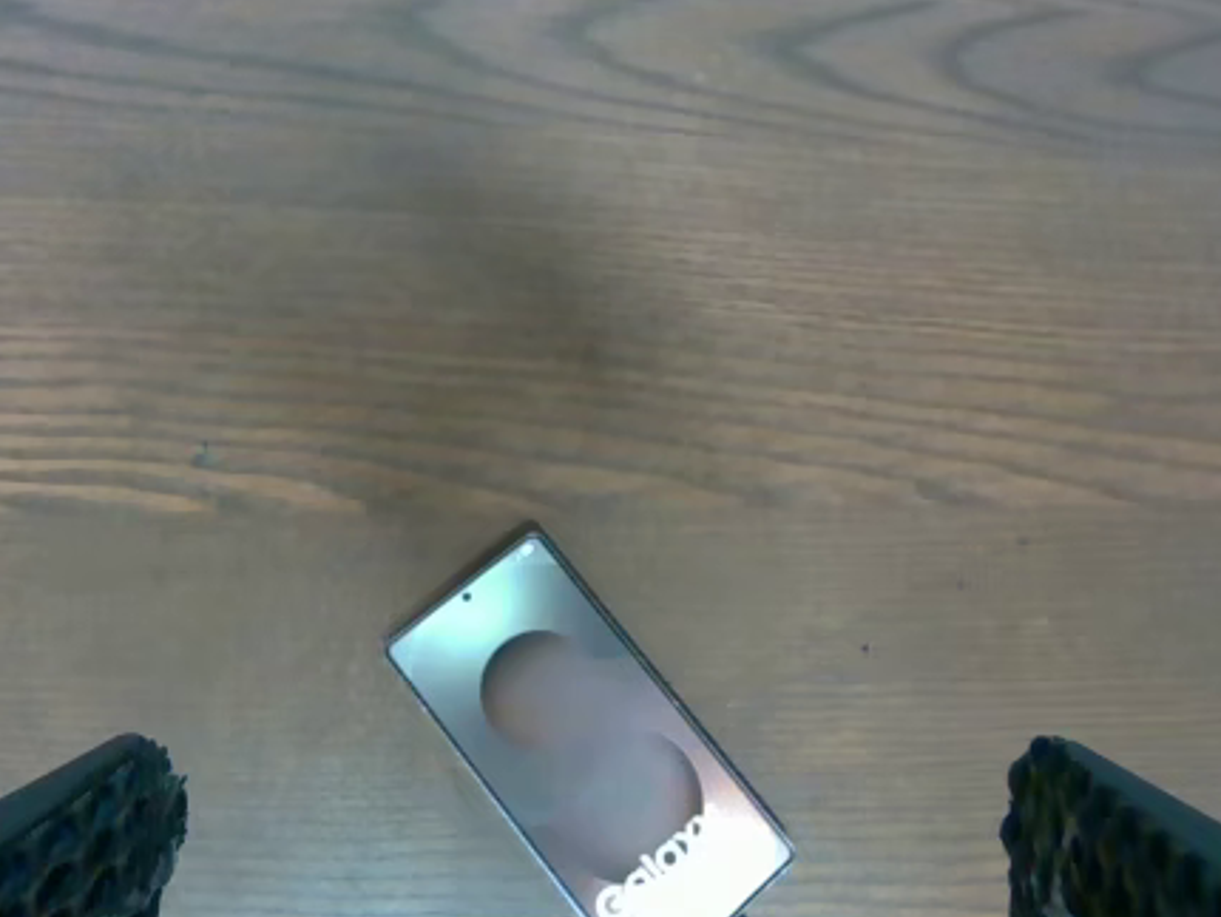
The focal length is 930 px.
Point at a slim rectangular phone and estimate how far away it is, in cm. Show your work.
Pixel: (654, 836)
Endpoints: (510, 821), (672, 692)
Size in the image = √((672 − 510)² + (821 − 692)²) = 207 px
Real size ≈ 7.8 cm
Distance = focal length × real size ÷ size in the image = 930 × 7.8 ÷ 207 = 35.0 cm
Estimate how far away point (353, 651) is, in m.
0.36
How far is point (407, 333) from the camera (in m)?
0.41
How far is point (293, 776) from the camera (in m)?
0.34
